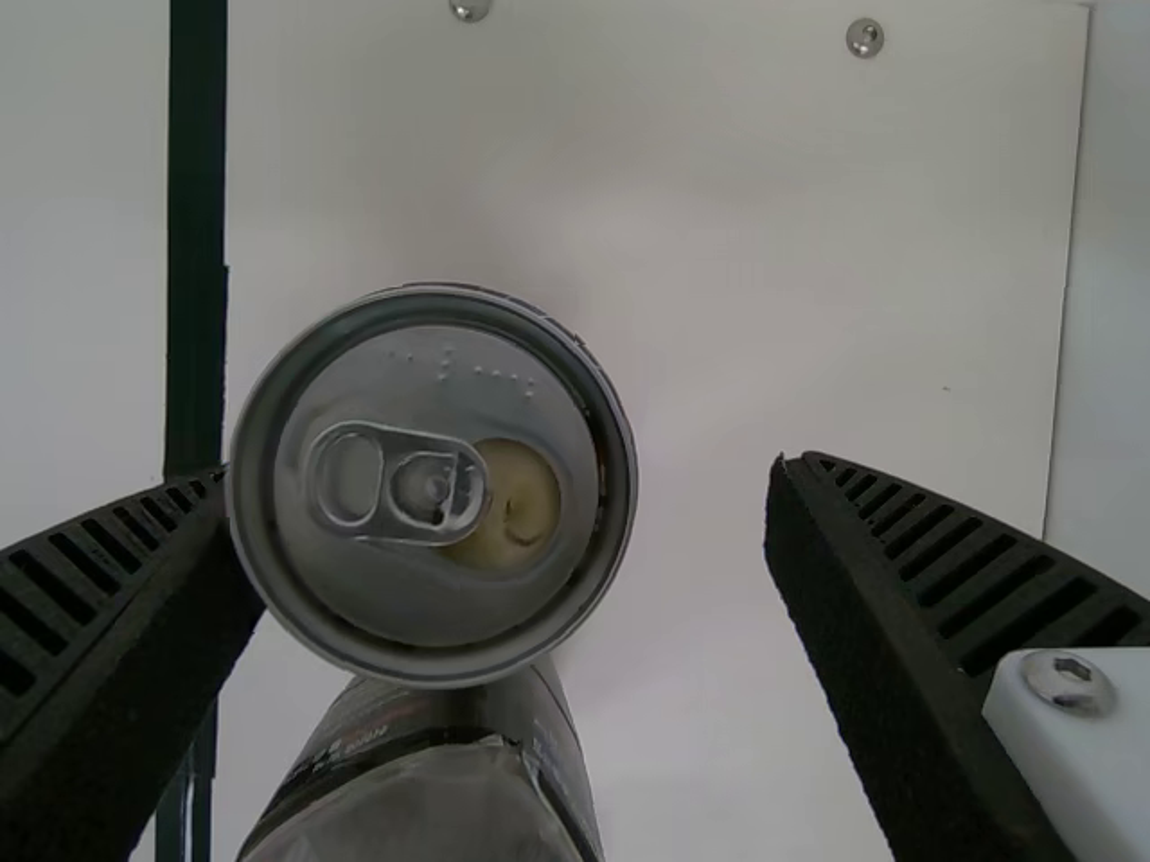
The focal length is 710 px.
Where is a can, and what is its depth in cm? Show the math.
Pixel: (433, 474)
Edge pixels: (263, 595), (606, 377)
Size in the image = √((606 − 263)² + (595 − 377)²) = 406 px
Real size ≈ 5.4 cm
Distance = focal length × real size ÷ size in the image = 710 × 5.4 ÷ 406 = 9.4 cm
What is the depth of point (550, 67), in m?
0.238
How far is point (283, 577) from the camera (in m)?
0.094
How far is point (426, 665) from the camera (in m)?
0.096
